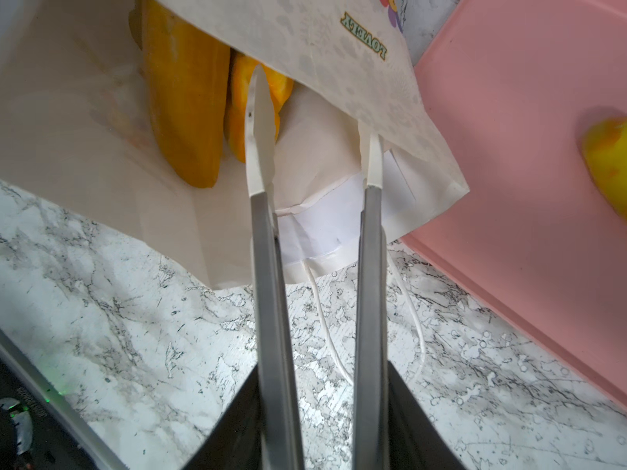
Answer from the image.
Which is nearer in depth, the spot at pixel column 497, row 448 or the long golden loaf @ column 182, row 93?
The long golden loaf @ column 182, row 93
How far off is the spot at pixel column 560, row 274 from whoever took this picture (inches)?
~8.1 inches
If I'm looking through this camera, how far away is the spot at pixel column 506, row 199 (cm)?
~21.8 centimetres
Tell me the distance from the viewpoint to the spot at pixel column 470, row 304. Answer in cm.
~21.9 centimetres
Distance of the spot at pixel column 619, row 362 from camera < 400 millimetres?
Yes
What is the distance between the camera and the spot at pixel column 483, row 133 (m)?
~0.227 metres
